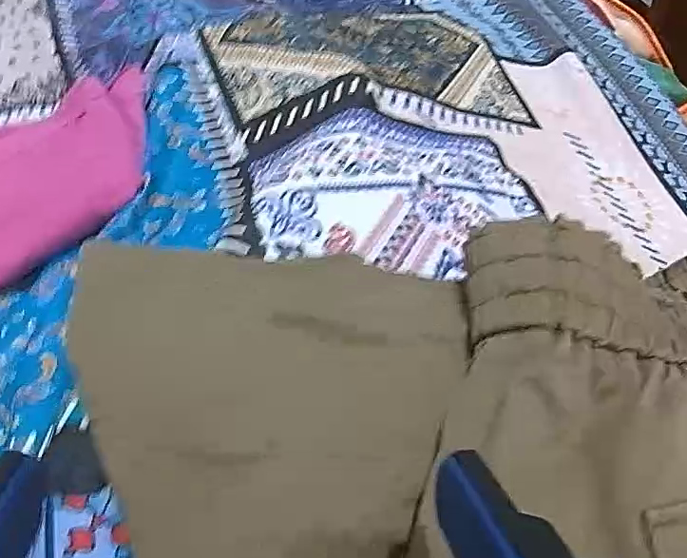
[request] From this vantage point, how far off is the spot at x=156, y=31, in inches? No need to be exact. Digits only.
[reply] 19
[request] how far away is the spot at x=204, y=457 from the camera in this shot
I need it in inches. No need to be exact. Digits only.
[reply] 6
[request] what depth is the spot at x=78, y=461 at
I need it in inches. No need to be exact. Digits only.
[reply] 7
